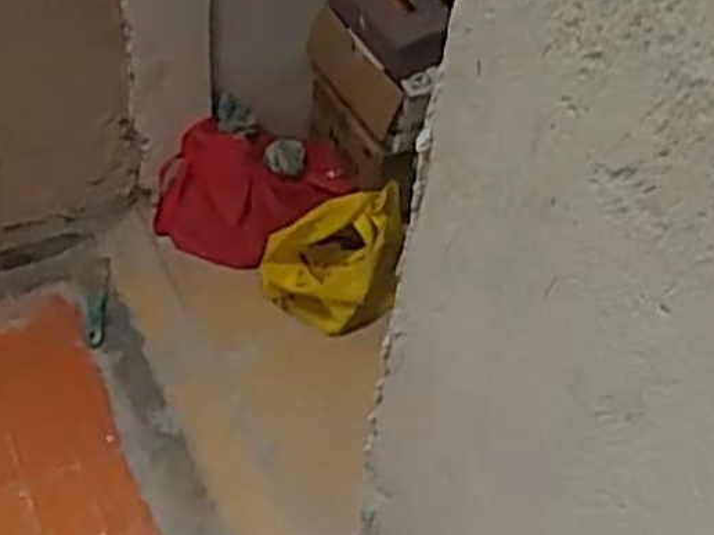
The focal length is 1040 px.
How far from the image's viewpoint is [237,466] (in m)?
1.61

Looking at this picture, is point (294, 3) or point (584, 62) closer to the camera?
point (584, 62)

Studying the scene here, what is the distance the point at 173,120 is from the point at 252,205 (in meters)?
0.20

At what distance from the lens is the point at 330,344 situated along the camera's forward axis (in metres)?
1.75

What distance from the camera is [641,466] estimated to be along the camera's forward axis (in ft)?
2.15

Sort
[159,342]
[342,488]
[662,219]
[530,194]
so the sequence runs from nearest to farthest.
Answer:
1. [662,219]
2. [530,194]
3. [342,488]
4. [159,342]

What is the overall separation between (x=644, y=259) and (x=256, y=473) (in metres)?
1.10

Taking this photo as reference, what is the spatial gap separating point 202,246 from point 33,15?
18.50 inches

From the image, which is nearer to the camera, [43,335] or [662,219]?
[662,219]

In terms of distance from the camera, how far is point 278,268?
5.648 ft

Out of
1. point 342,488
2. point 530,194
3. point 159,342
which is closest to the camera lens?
point 530,194

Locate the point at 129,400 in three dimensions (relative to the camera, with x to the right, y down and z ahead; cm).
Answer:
(-36.5, 21.3, 168.1)

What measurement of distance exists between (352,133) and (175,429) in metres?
0.59

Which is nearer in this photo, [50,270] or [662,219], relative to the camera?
[662,219]

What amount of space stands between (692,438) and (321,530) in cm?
98.4

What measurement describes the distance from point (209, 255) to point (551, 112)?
1256 millimetres

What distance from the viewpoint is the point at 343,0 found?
172.0 centimetres

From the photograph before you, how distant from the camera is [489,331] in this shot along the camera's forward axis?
0.80 meters

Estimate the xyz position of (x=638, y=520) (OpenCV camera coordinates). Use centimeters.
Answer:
(18.6, 16.7, 67.9)

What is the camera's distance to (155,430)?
5.403 feet

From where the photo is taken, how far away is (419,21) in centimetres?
168.0

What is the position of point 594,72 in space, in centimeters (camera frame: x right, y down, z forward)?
(13.5, -11.1, 58.9)

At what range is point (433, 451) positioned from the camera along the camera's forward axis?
97.7 cm
